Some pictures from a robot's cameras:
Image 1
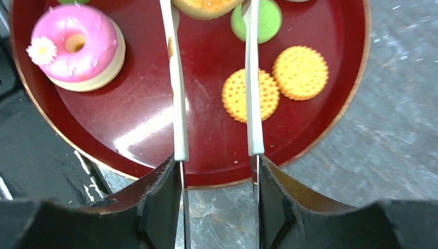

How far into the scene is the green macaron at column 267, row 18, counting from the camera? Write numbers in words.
twenty-two centimetres
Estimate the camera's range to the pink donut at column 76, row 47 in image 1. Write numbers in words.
twenty centimetres
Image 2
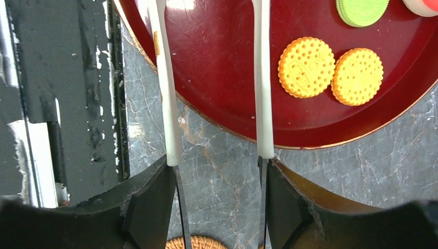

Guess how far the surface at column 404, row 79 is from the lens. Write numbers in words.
twenty-three centimetres
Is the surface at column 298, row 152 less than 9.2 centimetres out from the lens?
no
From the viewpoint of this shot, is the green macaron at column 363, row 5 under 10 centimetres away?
no
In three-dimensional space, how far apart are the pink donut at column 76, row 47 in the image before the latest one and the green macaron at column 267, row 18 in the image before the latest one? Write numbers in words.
seventeen centimetres
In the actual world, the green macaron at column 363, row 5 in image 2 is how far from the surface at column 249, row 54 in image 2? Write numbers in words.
ten centimetres
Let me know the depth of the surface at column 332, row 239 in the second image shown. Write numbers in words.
five centimetres
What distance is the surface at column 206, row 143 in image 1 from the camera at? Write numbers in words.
twenty-one centimetres
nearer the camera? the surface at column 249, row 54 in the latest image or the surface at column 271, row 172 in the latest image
the surface at column 271, row 172 in the latest image
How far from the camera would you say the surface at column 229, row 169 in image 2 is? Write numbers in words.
twenty-two centimetres
